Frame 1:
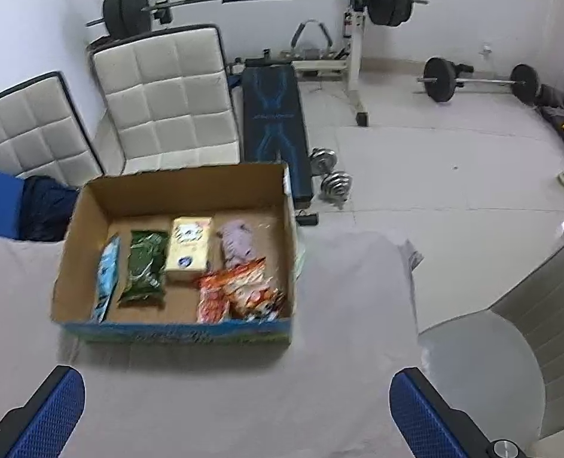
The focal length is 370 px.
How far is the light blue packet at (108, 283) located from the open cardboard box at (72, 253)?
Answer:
2.9 in
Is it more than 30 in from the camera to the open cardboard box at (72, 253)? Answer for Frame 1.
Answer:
no
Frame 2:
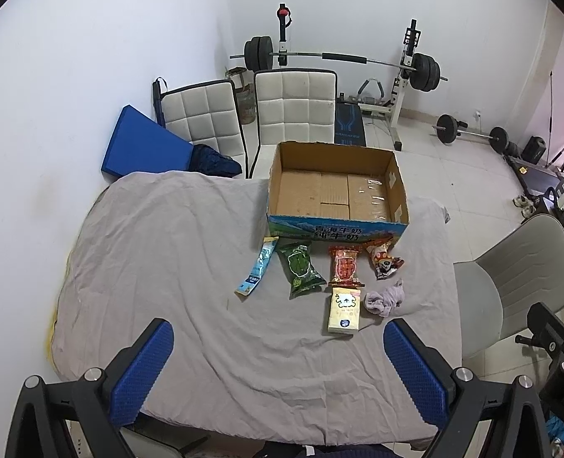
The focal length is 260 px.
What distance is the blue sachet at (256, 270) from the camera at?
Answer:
22.4 in
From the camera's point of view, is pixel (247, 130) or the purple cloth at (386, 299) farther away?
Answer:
pixel (247, 130)
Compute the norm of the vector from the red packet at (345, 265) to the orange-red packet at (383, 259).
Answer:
3.7 in
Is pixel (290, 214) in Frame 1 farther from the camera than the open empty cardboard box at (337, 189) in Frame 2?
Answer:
no
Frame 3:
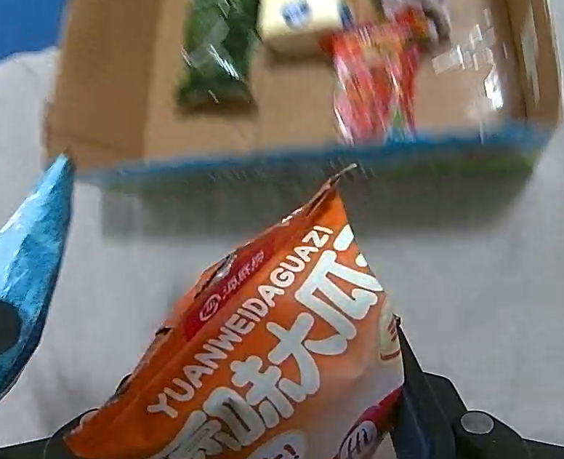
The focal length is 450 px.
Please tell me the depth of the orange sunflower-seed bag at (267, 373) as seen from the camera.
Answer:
2.7 in
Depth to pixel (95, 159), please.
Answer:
13.0 in
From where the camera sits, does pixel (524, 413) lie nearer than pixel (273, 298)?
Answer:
no
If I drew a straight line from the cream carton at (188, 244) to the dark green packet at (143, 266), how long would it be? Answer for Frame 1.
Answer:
3.0 in
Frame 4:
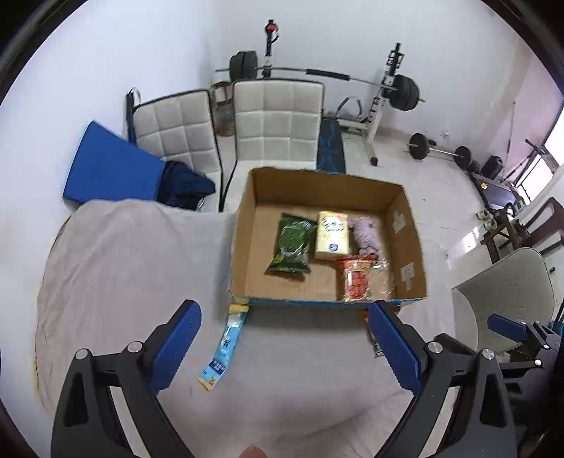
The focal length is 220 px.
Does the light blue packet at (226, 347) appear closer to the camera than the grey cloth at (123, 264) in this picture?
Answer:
yes
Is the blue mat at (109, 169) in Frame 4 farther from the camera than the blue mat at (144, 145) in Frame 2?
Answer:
no
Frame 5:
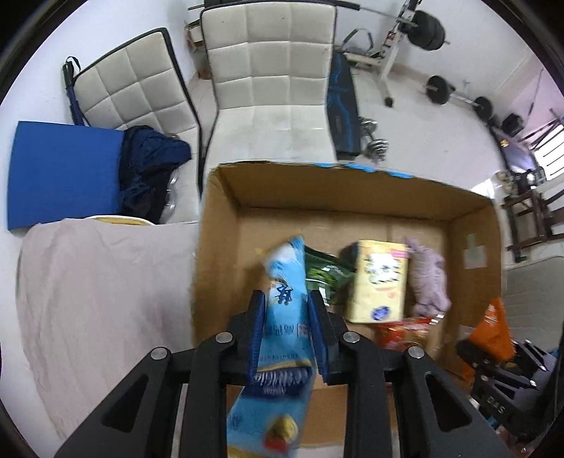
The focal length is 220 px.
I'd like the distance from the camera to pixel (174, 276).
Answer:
9.9 in
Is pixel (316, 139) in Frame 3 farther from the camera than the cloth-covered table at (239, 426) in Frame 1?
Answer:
no
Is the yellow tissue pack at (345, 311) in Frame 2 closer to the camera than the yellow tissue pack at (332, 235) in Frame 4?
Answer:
no
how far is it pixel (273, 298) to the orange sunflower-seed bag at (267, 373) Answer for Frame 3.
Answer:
0.5 in
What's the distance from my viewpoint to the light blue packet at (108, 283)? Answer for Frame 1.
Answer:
20.2 in
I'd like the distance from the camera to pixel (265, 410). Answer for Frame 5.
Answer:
3.2 in
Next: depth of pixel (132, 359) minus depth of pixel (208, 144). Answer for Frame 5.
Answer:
-16.2 in
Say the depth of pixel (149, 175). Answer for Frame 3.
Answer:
12.2 in
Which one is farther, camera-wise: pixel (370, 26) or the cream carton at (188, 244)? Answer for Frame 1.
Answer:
pixel (370, 26)
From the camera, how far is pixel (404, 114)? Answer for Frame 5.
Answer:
46.6 in
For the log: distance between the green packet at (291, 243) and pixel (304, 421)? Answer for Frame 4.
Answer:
13.1 in
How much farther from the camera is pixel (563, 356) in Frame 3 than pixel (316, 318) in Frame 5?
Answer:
5.5 in
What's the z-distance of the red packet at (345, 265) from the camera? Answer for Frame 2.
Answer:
22.1 in
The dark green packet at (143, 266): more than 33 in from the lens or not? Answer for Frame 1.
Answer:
no
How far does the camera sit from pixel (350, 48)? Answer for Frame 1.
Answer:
72.0 in
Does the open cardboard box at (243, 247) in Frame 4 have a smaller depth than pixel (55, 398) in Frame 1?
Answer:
no
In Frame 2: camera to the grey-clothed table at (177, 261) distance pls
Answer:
23.7 in
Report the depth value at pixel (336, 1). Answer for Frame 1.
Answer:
68.0 in
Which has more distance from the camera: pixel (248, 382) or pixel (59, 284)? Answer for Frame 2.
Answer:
pixel (59, 284)
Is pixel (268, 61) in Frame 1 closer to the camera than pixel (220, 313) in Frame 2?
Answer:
no
